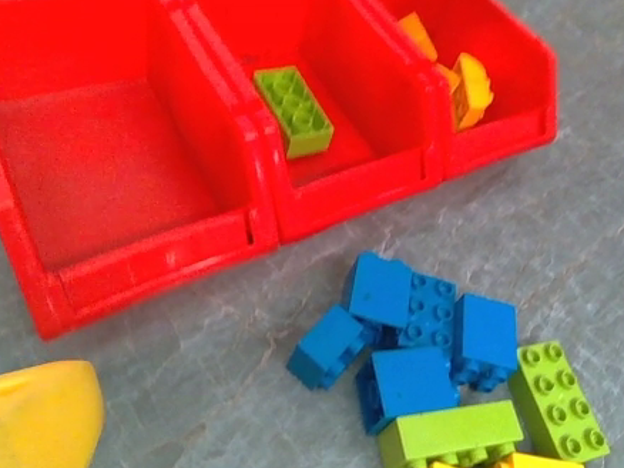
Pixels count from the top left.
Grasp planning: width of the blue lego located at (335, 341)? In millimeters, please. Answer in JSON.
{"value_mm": 43}

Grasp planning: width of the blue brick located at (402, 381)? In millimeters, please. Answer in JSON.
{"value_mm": 31}

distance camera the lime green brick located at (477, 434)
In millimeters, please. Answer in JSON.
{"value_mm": 268}

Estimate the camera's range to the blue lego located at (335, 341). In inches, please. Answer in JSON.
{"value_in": 10.9}

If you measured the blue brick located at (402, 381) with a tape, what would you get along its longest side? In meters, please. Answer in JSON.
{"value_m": 0.049}

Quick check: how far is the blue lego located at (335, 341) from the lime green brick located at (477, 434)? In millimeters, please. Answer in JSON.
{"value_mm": 81}

